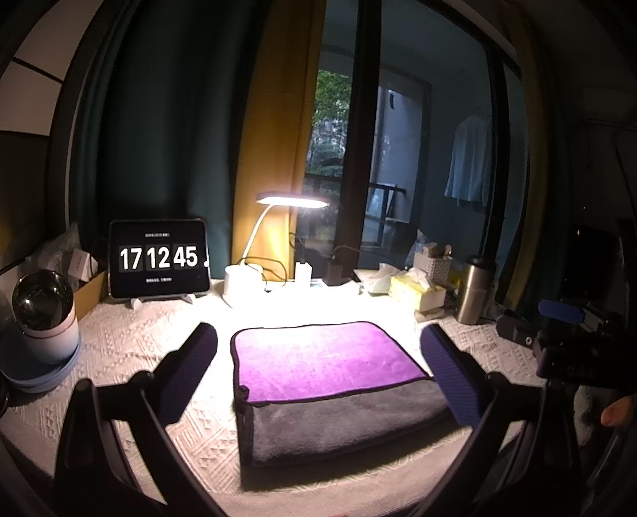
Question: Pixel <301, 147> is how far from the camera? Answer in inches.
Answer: approx. 21 in

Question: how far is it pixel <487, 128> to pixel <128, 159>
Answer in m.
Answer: approx. 2.13 m

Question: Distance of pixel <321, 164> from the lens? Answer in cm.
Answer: approx. 78 cm

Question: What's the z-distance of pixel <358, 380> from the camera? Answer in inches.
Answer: approx. 13 in

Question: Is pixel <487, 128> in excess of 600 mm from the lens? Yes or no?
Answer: yes

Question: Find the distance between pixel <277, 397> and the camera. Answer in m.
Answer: approx. 0.28 m

